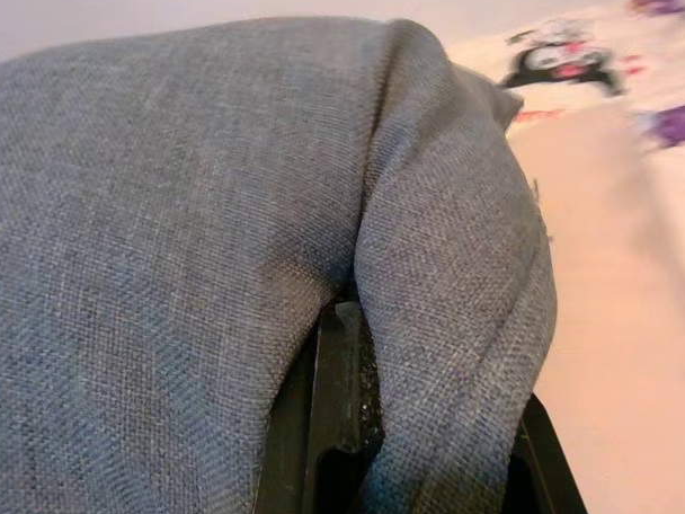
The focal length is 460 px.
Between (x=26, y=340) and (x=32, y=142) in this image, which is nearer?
(x=26, y=340)

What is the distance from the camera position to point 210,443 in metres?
0.072

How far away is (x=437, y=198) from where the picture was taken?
0.087m

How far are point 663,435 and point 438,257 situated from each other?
0.925 ft

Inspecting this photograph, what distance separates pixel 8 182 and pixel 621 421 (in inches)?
12.87

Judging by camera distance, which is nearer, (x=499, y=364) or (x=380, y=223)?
(x=499, y=364)

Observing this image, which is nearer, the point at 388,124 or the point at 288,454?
the point at 288,454

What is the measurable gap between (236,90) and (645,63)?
819 millimetres

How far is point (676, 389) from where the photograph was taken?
0.287m

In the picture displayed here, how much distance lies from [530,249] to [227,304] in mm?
55

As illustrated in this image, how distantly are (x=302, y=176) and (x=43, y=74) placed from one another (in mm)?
72

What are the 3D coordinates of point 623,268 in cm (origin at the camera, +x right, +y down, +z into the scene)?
(21.8, 0.9, 35.1)

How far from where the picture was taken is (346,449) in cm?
6.2

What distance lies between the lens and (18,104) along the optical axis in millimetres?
106

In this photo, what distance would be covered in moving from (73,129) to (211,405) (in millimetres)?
70

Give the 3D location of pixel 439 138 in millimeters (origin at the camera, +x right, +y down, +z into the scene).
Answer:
(22, -26, 101)

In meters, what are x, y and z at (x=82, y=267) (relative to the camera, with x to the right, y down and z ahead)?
(-0.046, 0.002, 0.081)

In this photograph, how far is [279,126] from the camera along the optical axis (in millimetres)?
103

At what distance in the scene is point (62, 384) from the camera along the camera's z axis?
77 millimetres

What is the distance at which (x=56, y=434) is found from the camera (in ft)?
0.252

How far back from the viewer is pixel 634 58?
2.356 feet
